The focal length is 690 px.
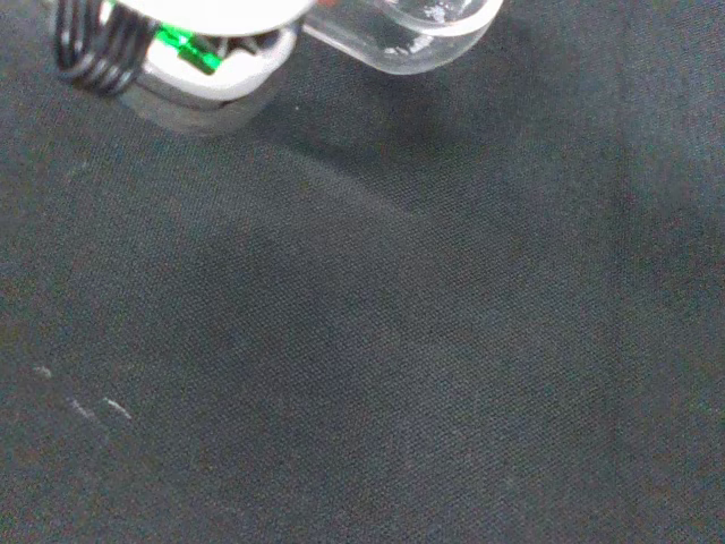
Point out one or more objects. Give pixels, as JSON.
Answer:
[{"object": "small clear weighing funnel", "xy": [416, 32]}]

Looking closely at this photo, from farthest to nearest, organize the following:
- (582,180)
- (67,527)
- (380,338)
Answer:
(582,180) > (380,338) > (67,527)

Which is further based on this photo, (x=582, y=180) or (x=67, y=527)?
(x=582, y=180)

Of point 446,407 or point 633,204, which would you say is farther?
point 633,204

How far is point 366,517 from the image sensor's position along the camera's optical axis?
130mm

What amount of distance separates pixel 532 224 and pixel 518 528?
6.6 centimetres

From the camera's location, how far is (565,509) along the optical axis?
13.7 cm

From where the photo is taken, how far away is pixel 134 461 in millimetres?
127

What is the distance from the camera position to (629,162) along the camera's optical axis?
170mm

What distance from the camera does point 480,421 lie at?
14.0 cm

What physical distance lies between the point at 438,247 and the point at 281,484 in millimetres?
60

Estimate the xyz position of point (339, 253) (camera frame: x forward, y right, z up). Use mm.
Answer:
(148, -6, 4)

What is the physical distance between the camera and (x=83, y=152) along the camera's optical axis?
5.78 inches

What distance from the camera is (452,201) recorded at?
0.158 m

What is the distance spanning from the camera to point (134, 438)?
128 mm

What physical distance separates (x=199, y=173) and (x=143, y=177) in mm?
12

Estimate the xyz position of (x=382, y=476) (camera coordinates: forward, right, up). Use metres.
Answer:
(0.133, 0.003, -0.039)

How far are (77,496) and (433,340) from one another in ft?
0.239
